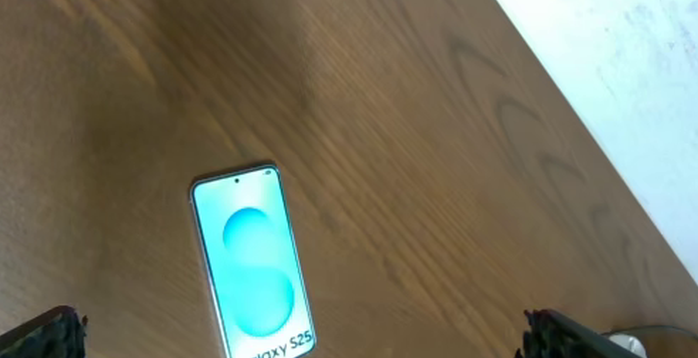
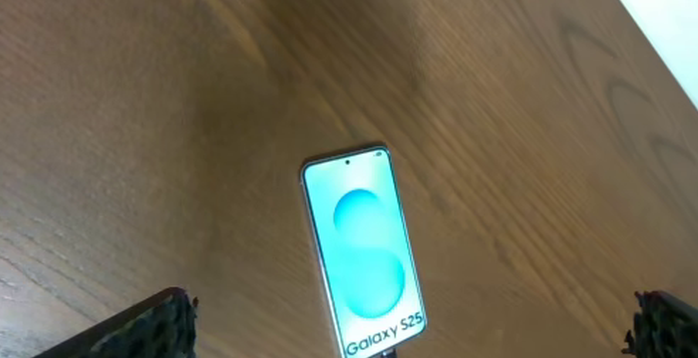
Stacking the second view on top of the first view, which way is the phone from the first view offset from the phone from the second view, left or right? left
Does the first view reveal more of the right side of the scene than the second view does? yes
